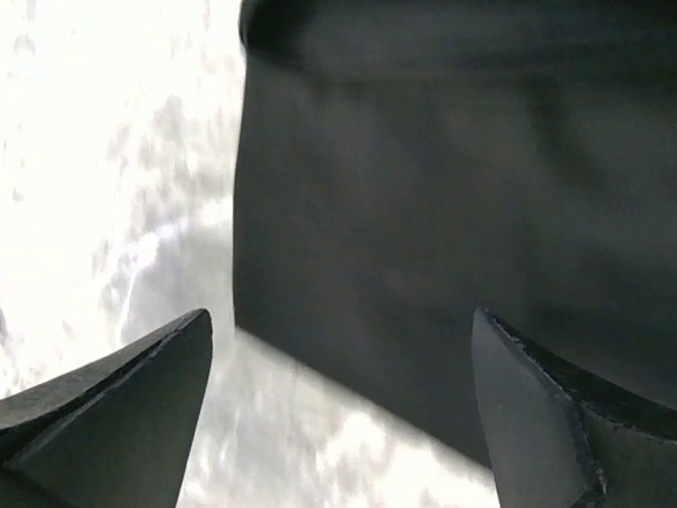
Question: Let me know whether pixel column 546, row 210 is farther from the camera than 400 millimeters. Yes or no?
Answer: no

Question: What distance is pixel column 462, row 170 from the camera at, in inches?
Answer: 7.1 inches

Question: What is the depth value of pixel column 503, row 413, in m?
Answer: 0.111 meters

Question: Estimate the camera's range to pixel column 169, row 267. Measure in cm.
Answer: 30.0 centimeters

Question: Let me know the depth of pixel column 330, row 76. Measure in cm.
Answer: 19.8 centimeters

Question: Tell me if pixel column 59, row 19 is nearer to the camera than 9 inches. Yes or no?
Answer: no

